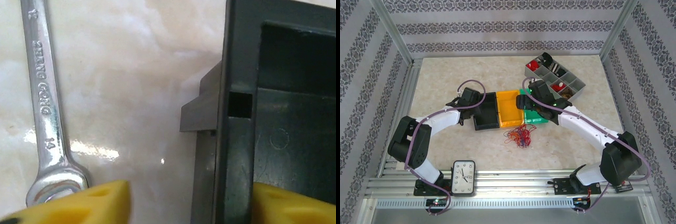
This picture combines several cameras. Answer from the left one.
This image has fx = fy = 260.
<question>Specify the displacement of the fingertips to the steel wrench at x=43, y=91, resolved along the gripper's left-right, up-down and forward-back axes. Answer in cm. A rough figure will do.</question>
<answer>Left: 8 centimeters, up: 2 centimeters, forward: 5 centimeters</answer>
